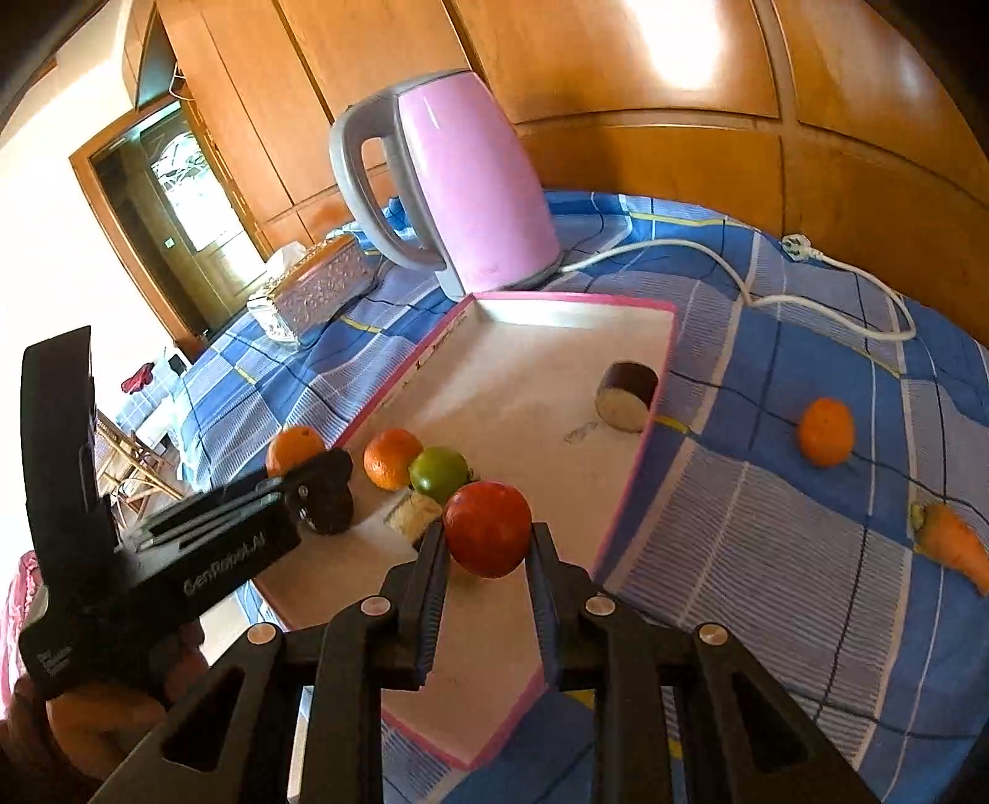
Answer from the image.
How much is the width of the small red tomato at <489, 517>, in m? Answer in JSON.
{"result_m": 0.026}
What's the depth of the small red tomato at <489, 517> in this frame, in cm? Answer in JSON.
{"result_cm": 10.7}
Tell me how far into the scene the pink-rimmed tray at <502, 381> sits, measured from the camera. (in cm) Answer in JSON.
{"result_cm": 28.1}
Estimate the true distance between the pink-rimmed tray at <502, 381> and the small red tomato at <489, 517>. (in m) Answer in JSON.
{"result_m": 0.185}
